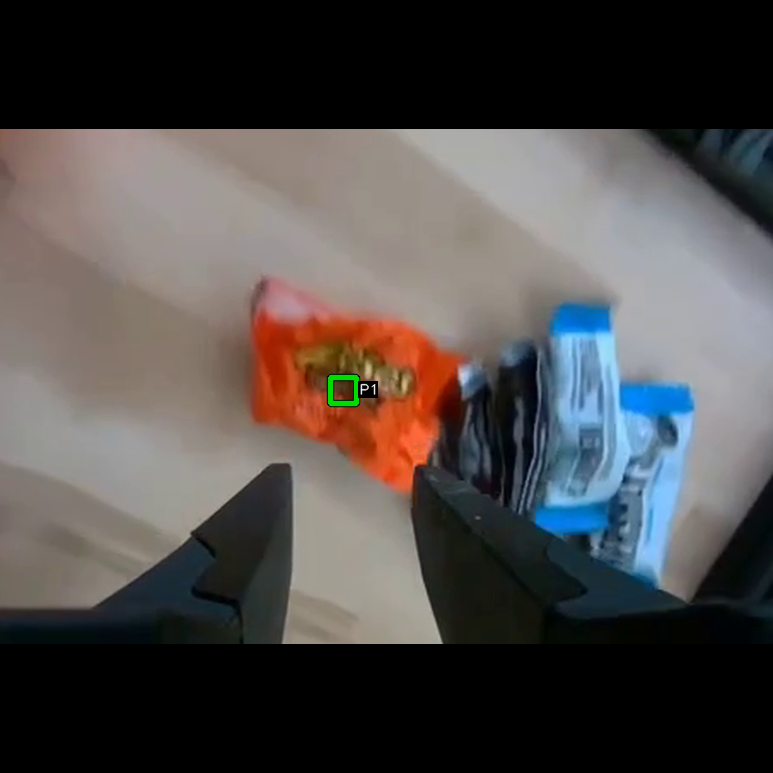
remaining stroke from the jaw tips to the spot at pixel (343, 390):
79 mm.
